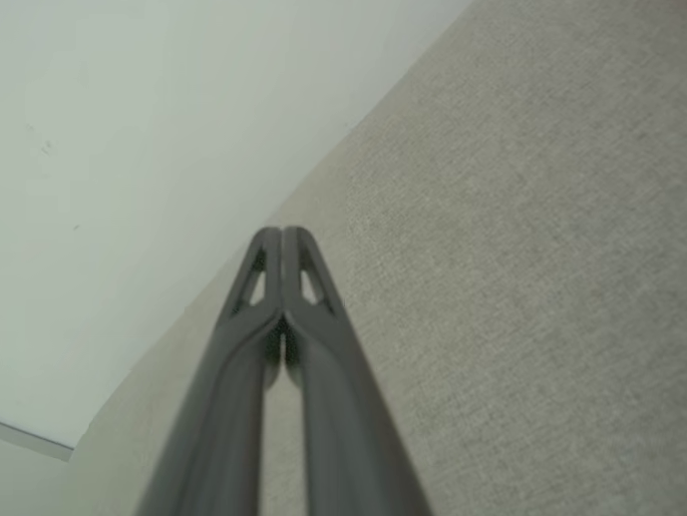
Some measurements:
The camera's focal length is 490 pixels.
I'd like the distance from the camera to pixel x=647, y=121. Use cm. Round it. around 21 cm
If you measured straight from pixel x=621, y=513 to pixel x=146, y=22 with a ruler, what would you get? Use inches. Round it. around 24 in
